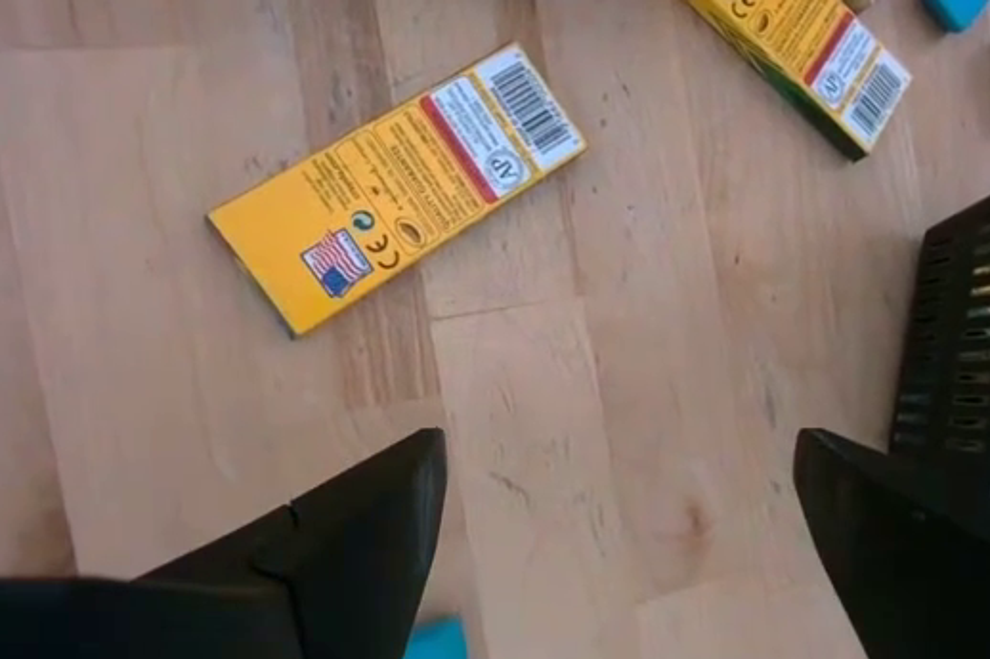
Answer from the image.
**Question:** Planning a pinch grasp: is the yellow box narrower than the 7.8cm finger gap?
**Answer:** yes

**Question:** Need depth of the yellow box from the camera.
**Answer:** Its depth is about 16.6cm.

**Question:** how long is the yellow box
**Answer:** 9.6cm.

